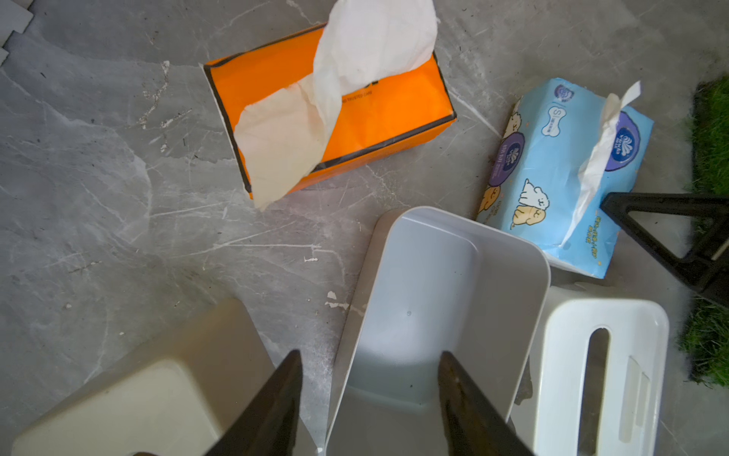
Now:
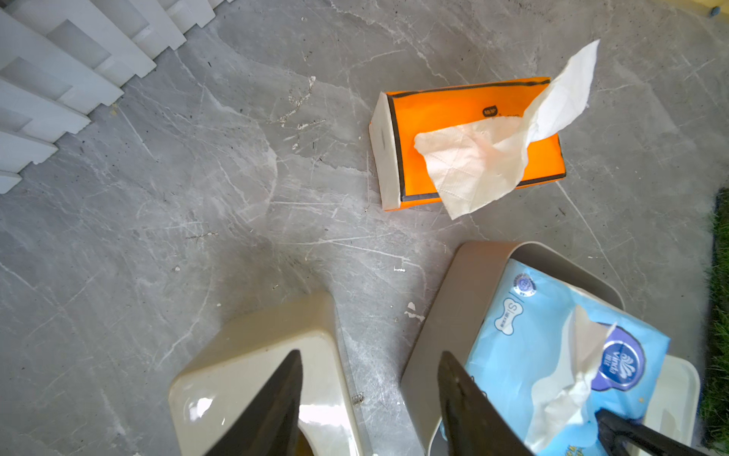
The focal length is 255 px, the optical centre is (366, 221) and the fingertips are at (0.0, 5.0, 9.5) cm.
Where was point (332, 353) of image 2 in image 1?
[184, 381]
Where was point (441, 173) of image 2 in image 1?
[258, 152]
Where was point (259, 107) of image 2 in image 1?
[113, 112]
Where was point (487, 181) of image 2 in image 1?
[310, 150]
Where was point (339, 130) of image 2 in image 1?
[210, 118]
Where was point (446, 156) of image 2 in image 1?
[263, 130]
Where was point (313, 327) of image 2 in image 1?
[161, 357]
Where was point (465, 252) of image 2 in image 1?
[380, 226]
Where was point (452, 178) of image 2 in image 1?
[271, 156]
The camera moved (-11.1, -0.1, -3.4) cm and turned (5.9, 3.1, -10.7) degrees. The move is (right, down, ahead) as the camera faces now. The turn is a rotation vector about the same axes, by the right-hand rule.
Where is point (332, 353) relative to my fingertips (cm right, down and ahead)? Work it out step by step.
Match in image 1: (184, 381)
Lens distortion: small
With the camera's turn undone = (184, 381) rotated by (-5.9, -3.1, 10.7) degrees = (116, 385)
Shift in x = 116 - 332 = -216 px
Pixels from centre = 116 - 366 = -250 px
Depth = (focal length * move right - pixels from centre * move ahead) / shift = (255 * (-11.1) - (-250) * (-3.4)) / (-216) = (-2830.5 - 850) / (-216) = -3680.5 / (-216) = 17.0 cm
Right of the camera ≈ -2.3 cm
Down from the camera ≈ 8.2 cm
Offset = (right, down, depth) - fingertips = (-2.3, 8.2, 17.0) - (0.0, 5.0, 9.5) = (-2.3, 3.2, 7.5) cm
Between the fingers? no
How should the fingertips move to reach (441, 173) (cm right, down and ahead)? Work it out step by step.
Match in image 1: (258, 152)
Lens distortion: small
With the camera's turn undone = (258, 152) rotated by (-5.9, -3.1, 10.7) degrees = (257, 158)
Shift in x = 257 - 441 = -184 px
Pixels from centre = 257 - 366 = -109 px
Depth = (focal length * move right - pixels from centre * move ahead) / shift = (255 * (-11.1) - (-109) * (-3.4)) / (-184) = (-2830.5 - 370.6) / (-184) = -3201.1 / (-184) = 17.4 cm
Right of the camera ≈ 5.2 cm
Down from the camera ≈ -3.1 cm
Offset = (right, down, depth) - fingertips = (5.2, -3.1, 17.4) - (0.0, 5.0, 9.5) = (5.2, -8.1, 7.9) cm
Between the fingers? no
